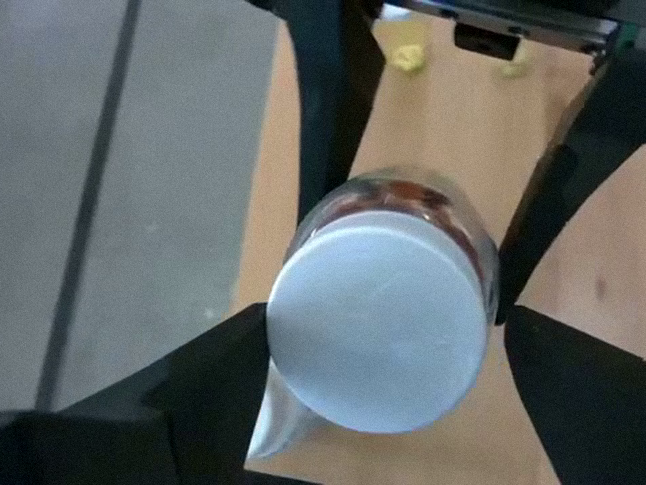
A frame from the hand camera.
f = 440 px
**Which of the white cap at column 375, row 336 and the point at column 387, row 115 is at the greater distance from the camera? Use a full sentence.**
Between the white cap at column 375, row 336 and the point at column 387, row 115, the object deeper in the scene is the point at column 387, row 115.

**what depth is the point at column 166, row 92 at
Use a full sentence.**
The camera sees the point at column 166, row 92 at a depth of 1613 mm.

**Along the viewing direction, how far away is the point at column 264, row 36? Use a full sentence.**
In camera coordinates, the point at column 264, row 36 has a depth of 1553 mm.

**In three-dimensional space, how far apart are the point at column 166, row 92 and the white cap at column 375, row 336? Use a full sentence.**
Between the point at column 166, row 92 and the white cap at column 375, row 336, the distance is 1720 mm.

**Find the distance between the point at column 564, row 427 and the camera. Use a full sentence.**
The distance between the camera and the point at column 564, row 427 comes out to 78 mm.

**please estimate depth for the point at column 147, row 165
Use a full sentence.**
The point at column 147, row 165 lies at roughly 1559 mm from the camera.

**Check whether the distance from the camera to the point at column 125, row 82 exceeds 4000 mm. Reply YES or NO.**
NO

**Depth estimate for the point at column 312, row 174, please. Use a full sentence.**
In camera coordinates, the point at column 312, row 174 has a depth of 131 mm.

